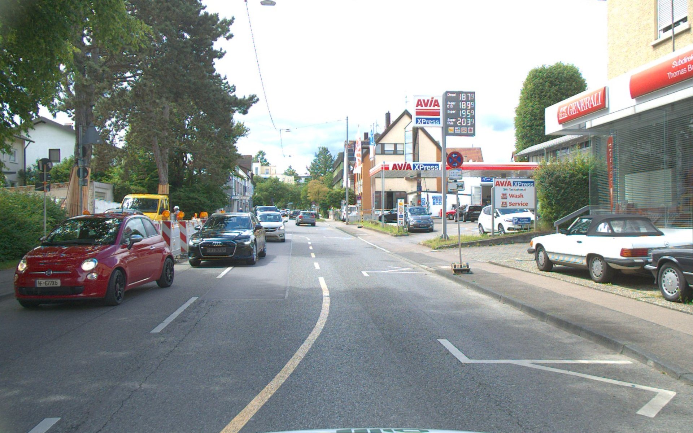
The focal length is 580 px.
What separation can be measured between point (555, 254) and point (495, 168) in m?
33.1

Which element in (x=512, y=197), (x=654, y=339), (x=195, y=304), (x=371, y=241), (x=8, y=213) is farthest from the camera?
(x=371, y=241)

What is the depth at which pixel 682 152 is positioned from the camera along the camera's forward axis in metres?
13.3

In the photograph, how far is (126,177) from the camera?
42486 mm

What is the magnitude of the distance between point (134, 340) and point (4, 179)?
10984 mm

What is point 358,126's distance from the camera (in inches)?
2460

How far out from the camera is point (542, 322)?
8469 mm

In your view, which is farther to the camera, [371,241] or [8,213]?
[371,241]

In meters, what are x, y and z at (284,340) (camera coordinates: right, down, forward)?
(-0.81, 1.45, 6.97)

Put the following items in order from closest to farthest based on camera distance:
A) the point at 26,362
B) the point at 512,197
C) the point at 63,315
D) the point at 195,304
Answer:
the point at 26,362
the point at 63,315
the point at 195,304
the point at 512,197

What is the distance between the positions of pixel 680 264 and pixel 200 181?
47.1 m

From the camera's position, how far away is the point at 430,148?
75.0 meters

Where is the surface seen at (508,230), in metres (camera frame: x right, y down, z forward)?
(6.90, 0.74, 25.77)

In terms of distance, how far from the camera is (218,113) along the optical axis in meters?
27.2

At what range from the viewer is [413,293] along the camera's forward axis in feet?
36.6

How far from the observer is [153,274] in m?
11.2

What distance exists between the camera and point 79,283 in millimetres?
9214

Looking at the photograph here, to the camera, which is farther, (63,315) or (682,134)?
(682,134)

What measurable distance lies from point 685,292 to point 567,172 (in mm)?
16338

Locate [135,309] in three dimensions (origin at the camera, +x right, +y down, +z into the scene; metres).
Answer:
(-3.40, 1.45, 9.16)

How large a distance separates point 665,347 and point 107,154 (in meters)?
42.5

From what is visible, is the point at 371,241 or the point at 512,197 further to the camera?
the point at 371,241

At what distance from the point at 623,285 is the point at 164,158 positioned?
37.7 meters
